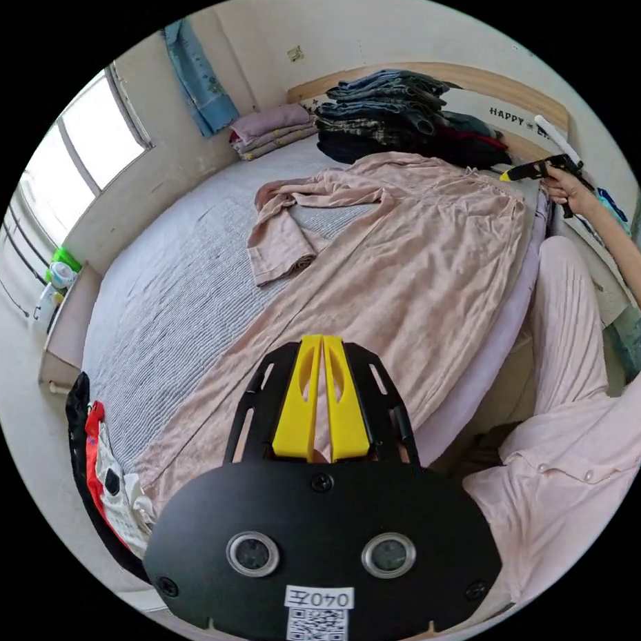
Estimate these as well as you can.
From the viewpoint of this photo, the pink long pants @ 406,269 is 11.4 in away.
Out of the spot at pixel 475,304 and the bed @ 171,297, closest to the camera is the spot at pixel 475,304.
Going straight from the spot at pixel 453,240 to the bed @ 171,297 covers 27.0 in.
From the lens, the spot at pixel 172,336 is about 14.3 in away.
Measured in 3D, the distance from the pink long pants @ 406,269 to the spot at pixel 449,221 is 7.3 in.
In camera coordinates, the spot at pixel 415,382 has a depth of 8.2 in.
